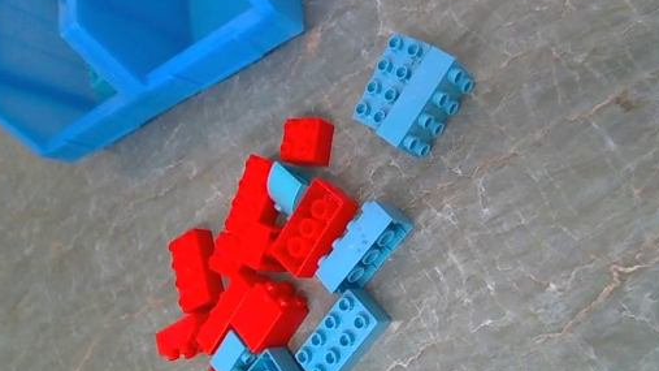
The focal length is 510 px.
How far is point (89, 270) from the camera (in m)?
0.521
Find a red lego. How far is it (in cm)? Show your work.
Location: (307, 137)
Edge pixels: (303, 165), (310, 117)
Size in the image = √((310 − 303)² + (165 − 117)²) = 49 px
True size ≈ 3.5 cm
Distance from the camera = focal length × true size / size in the image = 510 × 3.5 / 49 = 36.4 cm
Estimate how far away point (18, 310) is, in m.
0.583
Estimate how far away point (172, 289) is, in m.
0.450
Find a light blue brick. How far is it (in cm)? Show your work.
Location: (356, 320)
Edge pixels: (321, 323), (362, 357)
Size in the image = √((362 − 321)² + (357 − 323)²) = 53 px
True size ≈ 3.5 cm
Distance from the camera = focal length × true size / size in the image = 510 × 3.5 / 53 = 33.7 cm
